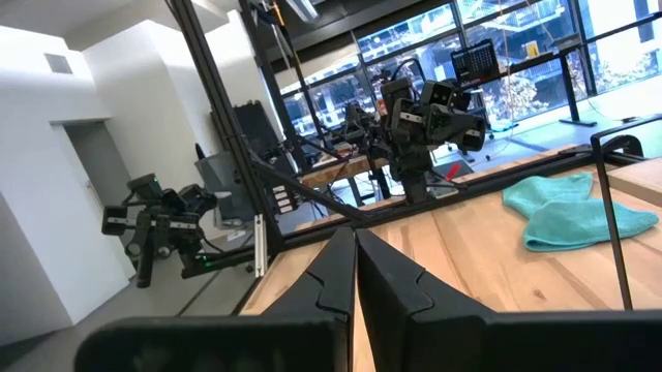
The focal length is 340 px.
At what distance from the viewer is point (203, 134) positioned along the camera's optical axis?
4168 mm

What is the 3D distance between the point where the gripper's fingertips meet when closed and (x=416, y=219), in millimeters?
651

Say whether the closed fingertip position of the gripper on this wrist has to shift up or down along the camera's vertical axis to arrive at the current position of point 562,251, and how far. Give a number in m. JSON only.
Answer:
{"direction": "down", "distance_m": 0.069}

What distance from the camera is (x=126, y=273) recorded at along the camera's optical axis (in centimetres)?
378.1

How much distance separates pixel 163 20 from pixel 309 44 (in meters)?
1.69

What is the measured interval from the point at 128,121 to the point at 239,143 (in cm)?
398.8

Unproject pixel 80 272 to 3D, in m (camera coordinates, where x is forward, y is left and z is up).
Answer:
(3.321, 2.476, -0.865)

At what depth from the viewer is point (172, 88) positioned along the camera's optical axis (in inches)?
154.65

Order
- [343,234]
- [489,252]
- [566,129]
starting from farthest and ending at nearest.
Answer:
[566,129], [489,252], [343,234]

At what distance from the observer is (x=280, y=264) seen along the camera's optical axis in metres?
0.76

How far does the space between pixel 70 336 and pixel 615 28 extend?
245.80 inches

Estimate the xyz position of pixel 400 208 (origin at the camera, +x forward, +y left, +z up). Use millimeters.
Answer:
(773, -163, -52)

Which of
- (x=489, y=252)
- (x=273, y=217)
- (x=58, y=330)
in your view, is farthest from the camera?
(x=58, y=330)

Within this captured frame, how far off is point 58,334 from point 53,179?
1476 mm

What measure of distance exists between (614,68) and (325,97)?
326.2cm

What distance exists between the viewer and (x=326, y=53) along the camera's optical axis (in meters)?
4.06

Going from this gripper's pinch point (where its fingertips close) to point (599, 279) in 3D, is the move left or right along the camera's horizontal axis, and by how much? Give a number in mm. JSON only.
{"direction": "right", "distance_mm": 289}

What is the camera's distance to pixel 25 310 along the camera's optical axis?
310.9cm

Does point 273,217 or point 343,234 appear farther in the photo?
point 273,217

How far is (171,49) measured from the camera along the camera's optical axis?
407.5 cm

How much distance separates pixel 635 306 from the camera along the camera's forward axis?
0.32 metres

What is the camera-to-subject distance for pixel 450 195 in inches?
29.25

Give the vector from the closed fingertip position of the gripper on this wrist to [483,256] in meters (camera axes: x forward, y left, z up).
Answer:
(0.390, -0.218, -0.088)

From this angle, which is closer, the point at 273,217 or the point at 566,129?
the point at 273,217

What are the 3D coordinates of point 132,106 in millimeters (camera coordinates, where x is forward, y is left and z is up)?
(4003, 2345, 935)

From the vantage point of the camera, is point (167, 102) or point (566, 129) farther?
point (167, 102)

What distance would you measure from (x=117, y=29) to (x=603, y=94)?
5.65 meters
